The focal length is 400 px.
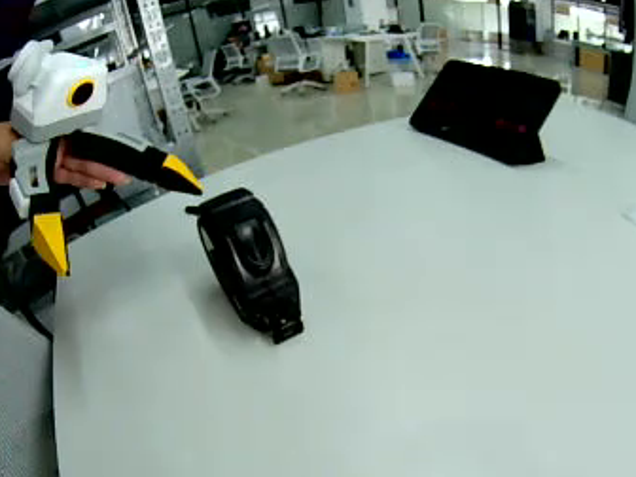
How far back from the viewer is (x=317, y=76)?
4.477 meters

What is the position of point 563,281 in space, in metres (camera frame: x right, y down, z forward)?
(0.194, 0.025, 0.275)

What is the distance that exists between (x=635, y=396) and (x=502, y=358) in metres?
0.097

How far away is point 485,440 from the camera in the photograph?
0.179m

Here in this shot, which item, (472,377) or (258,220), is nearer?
(472,377)

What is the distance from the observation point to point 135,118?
113.7cm

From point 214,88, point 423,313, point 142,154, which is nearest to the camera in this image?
point 423,313

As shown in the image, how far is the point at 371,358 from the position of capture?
0.784ft

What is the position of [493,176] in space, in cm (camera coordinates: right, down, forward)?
(20.2, -7.9, 43.6)

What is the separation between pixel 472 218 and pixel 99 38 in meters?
2.383

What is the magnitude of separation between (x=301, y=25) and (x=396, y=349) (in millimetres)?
6119

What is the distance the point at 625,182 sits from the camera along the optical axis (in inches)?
16.51

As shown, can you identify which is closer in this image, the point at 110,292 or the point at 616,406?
the point at 616,406

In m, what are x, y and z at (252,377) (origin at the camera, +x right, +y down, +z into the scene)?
(-0.041, 0.086, 0.237)

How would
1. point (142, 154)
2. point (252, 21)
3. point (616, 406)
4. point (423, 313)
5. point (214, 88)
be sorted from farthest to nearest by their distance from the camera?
point (252, 21), point (214, 88), point (142, 154), point (423, 313), point (616, 406)

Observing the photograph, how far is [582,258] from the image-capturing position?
0.296 metres

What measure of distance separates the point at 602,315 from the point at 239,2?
6126mm

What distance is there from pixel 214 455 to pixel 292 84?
4733mm

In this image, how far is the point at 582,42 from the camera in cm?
432.5

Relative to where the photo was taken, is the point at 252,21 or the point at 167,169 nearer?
the point at 167,169

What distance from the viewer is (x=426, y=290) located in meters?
0.285

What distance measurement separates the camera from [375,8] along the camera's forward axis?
4.817 metres

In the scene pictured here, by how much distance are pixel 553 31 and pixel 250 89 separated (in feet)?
14.413
